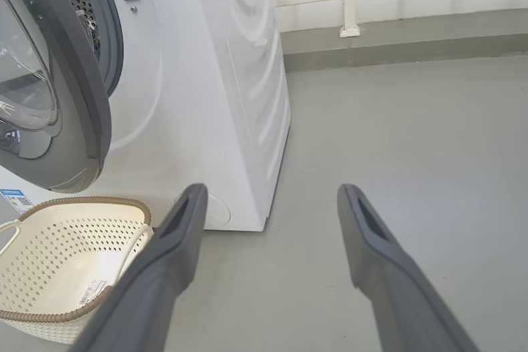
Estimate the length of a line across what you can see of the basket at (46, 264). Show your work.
True span ~ 23.3 cm
Edges: (4, 321), (98, 196)
Span in pixels = sqrt((98 - 4)**2 + (321 - 196)**2) = 156 px
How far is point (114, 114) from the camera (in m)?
0.514
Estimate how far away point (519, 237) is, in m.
0.506
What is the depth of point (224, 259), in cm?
58.6
